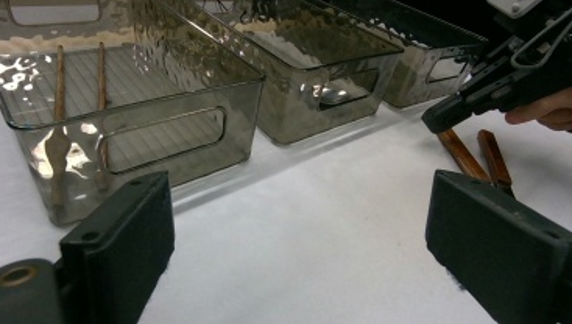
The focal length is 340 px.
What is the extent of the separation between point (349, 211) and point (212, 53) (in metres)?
0.170

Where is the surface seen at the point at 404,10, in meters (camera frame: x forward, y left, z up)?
(0.520, -0.179, 0.231)

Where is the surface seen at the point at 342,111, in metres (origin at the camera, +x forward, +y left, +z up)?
(0.339, -0.055, 0.050)

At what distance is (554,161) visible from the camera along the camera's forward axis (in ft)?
1.272

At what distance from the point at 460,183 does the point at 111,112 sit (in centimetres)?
16.6

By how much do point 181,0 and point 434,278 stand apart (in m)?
0.353

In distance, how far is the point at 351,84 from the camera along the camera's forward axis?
35.2 cm

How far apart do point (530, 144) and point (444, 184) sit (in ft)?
1.323

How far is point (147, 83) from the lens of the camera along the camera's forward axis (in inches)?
13.65

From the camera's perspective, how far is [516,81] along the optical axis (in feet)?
0.945

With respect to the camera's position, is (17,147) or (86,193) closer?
(86,193)

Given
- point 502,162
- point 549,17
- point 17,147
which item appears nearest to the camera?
point 17,147

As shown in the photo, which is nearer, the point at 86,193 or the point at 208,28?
the point at 86,193

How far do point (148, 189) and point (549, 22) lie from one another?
320mm

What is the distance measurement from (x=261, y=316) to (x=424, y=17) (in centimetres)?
48.1

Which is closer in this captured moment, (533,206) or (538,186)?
(533,206)

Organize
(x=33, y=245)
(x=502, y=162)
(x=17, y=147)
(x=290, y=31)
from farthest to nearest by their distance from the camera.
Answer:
(x=290, y=31) > (x=502, y=162) > (x=17, y=147) > (x=33, y=245)

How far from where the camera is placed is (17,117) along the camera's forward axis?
0.269 metres

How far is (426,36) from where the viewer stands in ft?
1.648

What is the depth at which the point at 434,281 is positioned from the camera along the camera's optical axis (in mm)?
227

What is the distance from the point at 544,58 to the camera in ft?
0.871

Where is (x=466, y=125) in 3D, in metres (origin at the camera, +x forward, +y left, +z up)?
(0.415, -0.218, 0.044)

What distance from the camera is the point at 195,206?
0.236 meters
